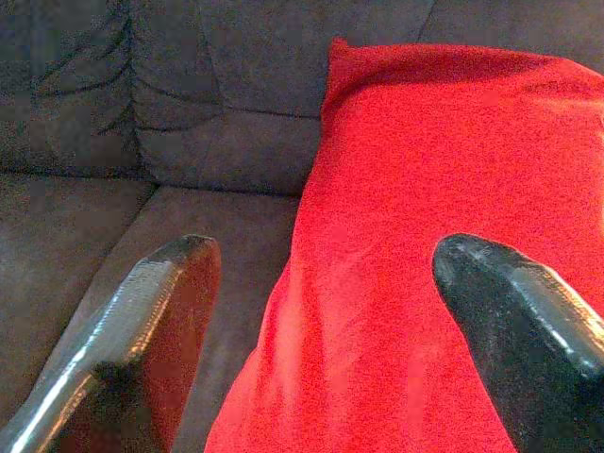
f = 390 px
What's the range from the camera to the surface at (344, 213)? Depth: 14.4 inches.
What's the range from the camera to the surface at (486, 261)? Depth: 3.1 inches.
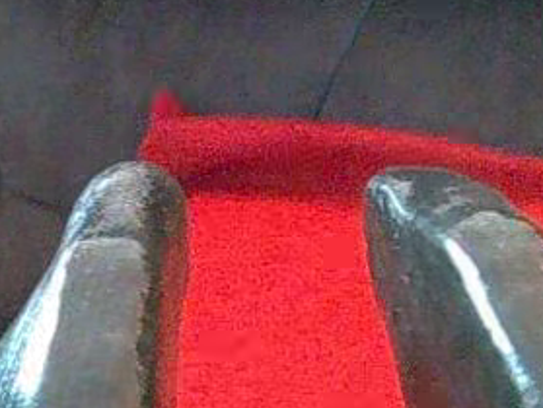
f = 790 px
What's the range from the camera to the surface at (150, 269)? Depth: 2.7 inches.
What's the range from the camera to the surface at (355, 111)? Depth: 16.6 inches.
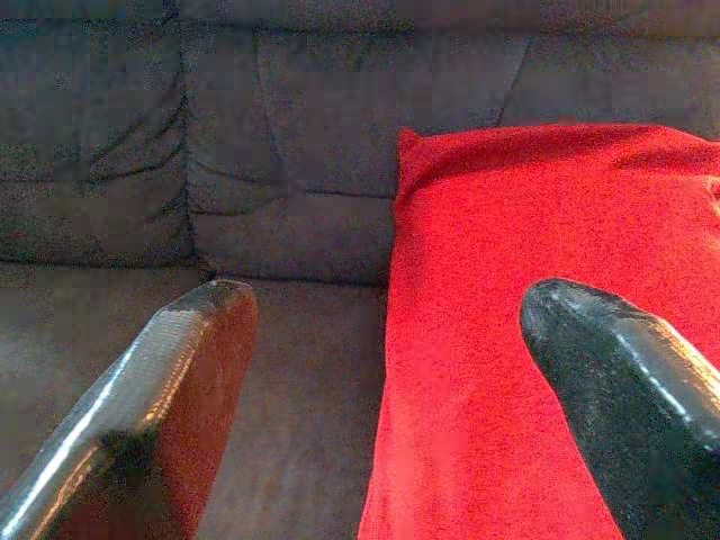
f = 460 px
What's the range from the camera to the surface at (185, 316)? Depth: 2.9 inches.
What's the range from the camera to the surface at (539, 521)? Depth: 10.5 inches.
